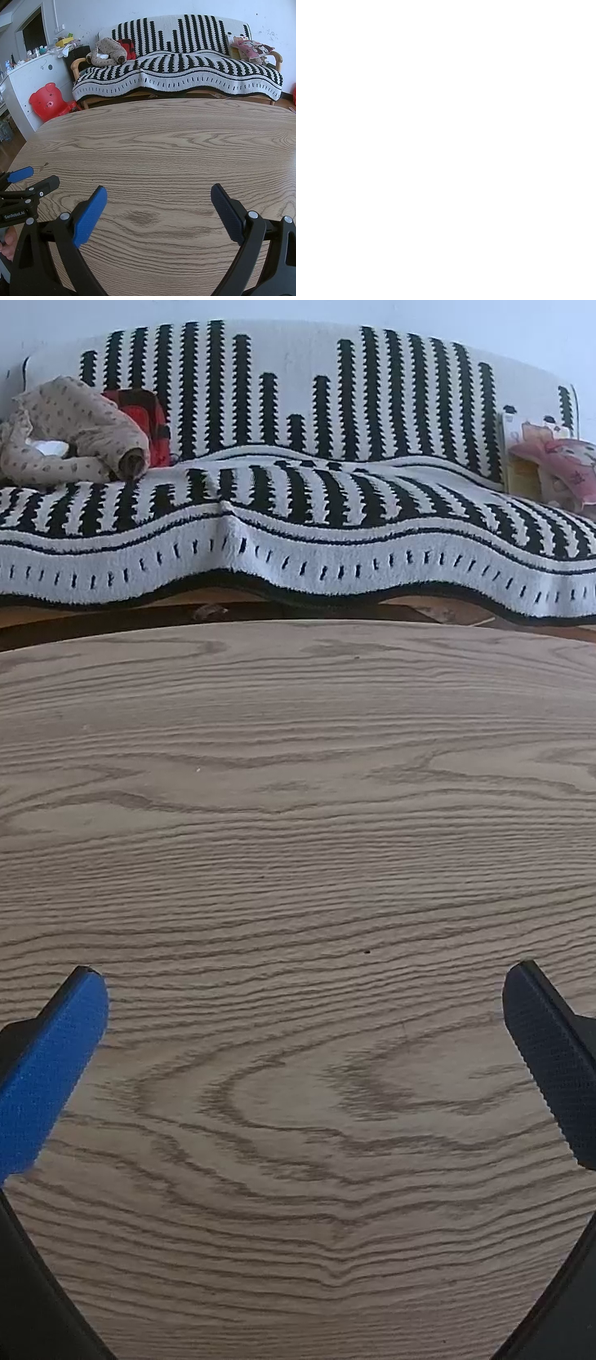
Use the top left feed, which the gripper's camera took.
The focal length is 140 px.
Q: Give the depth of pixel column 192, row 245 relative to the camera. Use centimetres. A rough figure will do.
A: 15
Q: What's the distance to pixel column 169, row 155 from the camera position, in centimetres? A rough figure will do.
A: 27
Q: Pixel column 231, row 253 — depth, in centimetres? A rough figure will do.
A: 12
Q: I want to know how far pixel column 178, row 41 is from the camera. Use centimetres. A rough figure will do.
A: 100
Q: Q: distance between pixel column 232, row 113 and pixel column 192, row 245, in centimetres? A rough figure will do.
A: 36
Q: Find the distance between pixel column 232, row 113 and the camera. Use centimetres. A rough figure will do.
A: 34
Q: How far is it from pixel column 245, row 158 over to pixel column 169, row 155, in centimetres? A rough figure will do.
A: 16
